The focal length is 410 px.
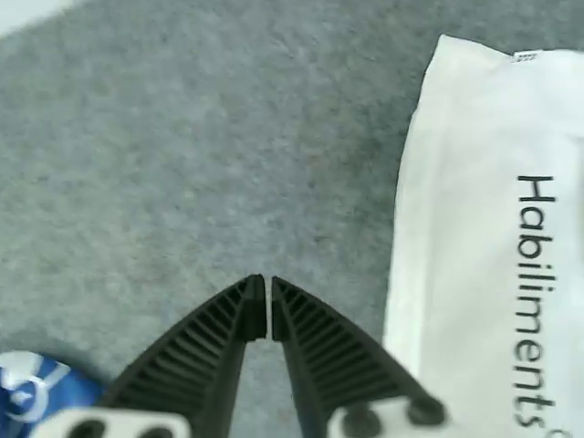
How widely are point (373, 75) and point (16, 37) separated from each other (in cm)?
26.6

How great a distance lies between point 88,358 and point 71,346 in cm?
1.4

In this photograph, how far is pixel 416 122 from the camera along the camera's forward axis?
0.252 m

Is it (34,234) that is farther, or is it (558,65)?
(34,234)

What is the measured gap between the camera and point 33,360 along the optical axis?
0.797 ft

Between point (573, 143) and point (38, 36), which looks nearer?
point (573, 143)

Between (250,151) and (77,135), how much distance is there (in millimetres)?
124

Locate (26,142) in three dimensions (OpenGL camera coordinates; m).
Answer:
(-0.185, 0.055, -0.291)

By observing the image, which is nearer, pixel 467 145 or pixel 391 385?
pixel 391 385

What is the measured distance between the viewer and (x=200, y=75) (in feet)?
0.920

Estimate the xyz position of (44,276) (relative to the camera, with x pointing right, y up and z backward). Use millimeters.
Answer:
(-161, -36, -271)

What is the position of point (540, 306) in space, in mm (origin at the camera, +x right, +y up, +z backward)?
(136, -46, -224)

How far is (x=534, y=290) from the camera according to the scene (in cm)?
22.6

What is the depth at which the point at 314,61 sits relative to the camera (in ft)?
0.886

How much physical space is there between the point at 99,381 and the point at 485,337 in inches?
8.99

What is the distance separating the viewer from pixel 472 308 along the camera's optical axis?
0.230 meters

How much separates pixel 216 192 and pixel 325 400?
197 millimetres

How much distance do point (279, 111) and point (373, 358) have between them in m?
0.204

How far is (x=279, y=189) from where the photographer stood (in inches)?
10.18

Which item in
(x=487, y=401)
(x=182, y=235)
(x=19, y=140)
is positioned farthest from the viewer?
(x=19, y=140)

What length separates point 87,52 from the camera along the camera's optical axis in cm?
29.7

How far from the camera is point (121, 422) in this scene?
0.233ft

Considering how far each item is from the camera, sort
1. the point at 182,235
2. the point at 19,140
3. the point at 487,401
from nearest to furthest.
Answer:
the point at 487,401
the point at 182,235
the point at 19,140
